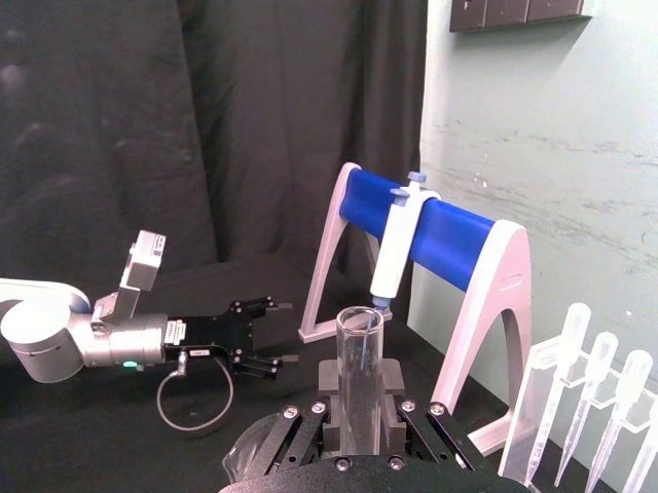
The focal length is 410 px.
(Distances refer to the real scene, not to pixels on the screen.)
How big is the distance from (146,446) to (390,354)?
0.344 meters

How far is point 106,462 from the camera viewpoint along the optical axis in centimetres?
43.7

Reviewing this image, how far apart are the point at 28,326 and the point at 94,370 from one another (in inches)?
7.94

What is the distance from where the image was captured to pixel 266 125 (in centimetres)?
83.1

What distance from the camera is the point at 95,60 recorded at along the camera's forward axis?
65.7 centimetres

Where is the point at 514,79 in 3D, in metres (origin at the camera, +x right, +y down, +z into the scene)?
(0.337, -0.304, 0.726)

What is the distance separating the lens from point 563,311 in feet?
2.411

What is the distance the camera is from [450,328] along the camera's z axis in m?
1.020

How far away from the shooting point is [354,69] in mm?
846

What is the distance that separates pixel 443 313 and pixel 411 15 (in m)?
0.689

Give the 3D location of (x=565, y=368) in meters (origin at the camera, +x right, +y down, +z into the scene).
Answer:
(0.185, 0.094, 0.313)

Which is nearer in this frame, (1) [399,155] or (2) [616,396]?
(2) [616,396]

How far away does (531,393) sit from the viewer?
0.338 meters

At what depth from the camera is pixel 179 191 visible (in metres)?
0.800

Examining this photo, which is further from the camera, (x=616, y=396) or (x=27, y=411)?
(x=27, y=411)

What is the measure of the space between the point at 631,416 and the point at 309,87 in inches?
29.64

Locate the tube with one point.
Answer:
(359,354)

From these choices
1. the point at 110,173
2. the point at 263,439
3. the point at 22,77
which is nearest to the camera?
the point at 263,439
